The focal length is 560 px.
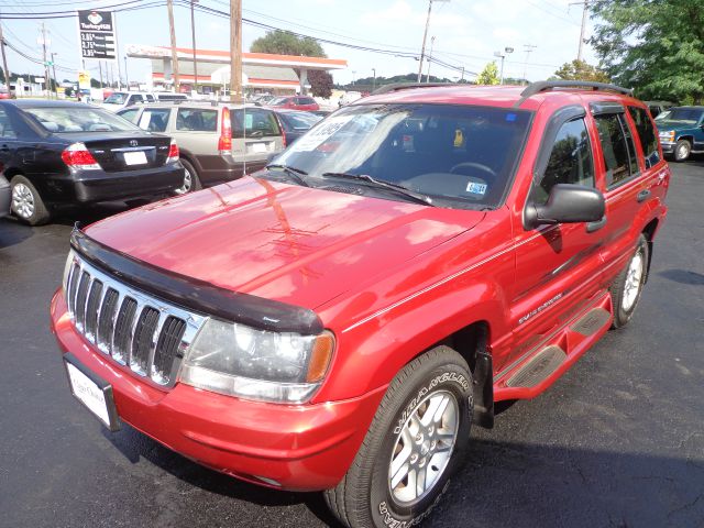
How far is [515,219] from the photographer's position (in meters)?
2.64

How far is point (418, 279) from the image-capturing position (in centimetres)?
213

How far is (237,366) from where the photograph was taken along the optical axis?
189 cm

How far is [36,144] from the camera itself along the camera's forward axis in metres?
6.94

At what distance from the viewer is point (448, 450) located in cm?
255

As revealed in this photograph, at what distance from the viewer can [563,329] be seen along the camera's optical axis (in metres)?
3.42

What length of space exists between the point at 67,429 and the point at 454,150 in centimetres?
260

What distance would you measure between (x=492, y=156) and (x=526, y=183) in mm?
263

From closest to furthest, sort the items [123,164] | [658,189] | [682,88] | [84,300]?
[84,300] → [658,189] → [123,164] → [682,88]

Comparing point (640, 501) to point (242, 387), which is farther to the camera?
point (640, 501)

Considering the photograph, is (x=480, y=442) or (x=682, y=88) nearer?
(x=480, y=442)

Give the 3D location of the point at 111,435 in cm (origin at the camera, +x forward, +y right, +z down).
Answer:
(300, -129, 92)

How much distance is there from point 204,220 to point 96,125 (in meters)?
5.93

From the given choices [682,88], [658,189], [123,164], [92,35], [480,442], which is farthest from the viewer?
[92,35]

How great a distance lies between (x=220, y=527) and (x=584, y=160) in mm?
2802

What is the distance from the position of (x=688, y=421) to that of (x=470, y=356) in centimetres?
166

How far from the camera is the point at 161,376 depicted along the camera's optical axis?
2.04 m

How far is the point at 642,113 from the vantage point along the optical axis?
458cm

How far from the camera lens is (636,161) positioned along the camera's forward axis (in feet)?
13.5

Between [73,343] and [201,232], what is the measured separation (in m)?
0.74

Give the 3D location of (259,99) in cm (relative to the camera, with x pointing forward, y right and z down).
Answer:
(3744, -624, -1105)

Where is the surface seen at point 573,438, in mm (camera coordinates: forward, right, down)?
(3104, 1234, 971)

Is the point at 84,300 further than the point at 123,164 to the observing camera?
No
